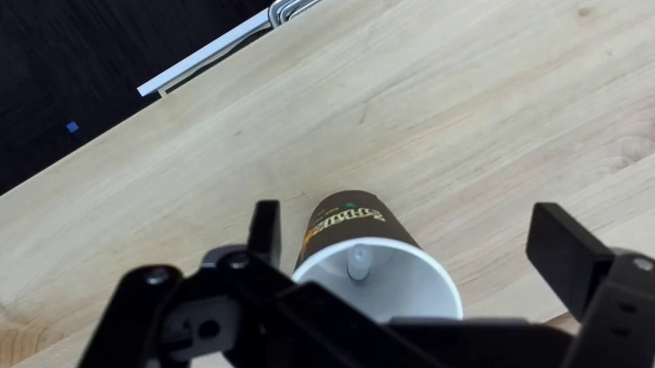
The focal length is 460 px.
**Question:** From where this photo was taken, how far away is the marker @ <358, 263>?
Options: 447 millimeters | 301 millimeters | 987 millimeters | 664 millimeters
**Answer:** 301 millimeters

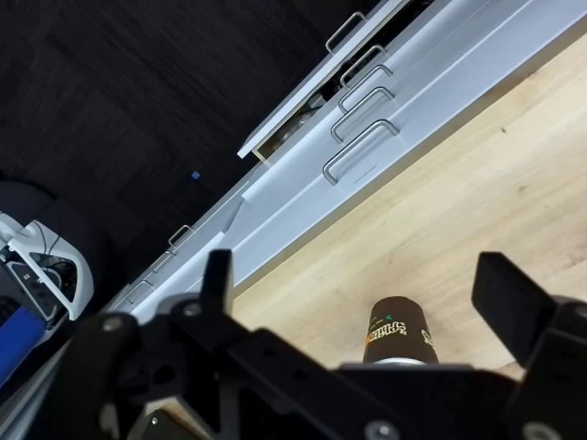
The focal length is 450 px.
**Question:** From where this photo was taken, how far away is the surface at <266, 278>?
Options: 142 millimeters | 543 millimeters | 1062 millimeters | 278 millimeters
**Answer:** 543 millimeters

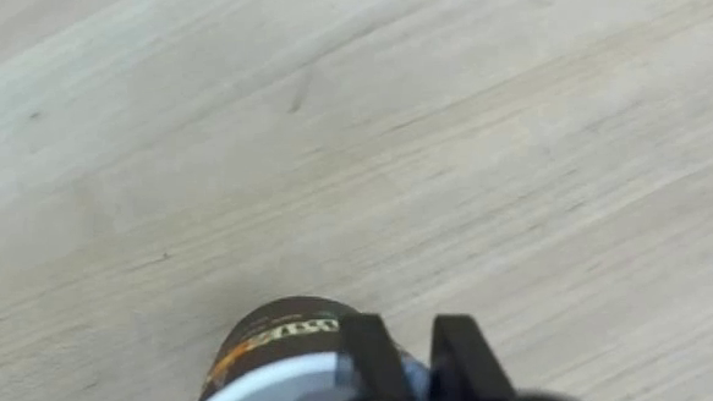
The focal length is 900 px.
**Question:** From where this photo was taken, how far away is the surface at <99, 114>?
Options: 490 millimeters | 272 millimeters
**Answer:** 272 millimeters

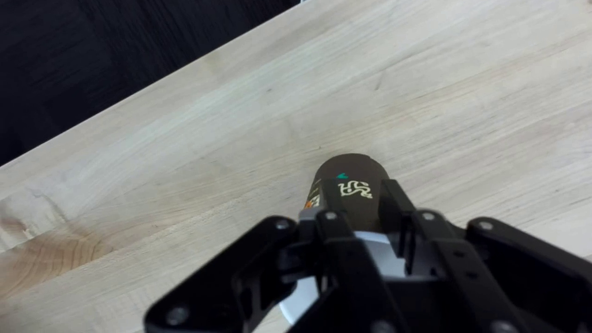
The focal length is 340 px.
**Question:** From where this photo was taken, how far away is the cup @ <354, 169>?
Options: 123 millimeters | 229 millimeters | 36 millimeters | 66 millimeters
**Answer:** 229 millimeters

